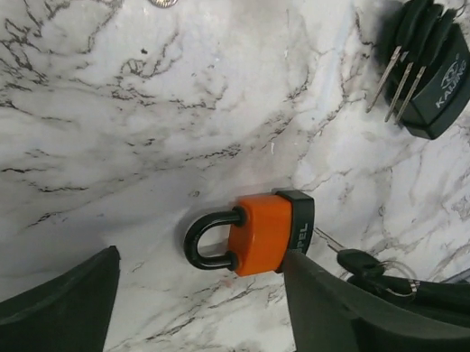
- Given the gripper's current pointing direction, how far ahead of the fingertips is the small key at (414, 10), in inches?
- 4.3 inches
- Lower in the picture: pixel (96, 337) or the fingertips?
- Pixel (96, 337)
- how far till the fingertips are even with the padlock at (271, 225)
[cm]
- 3.0 centimeters
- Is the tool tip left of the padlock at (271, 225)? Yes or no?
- Yes
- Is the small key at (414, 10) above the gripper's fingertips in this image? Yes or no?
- Yes
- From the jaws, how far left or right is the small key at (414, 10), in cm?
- Right: 10.5 centimeters
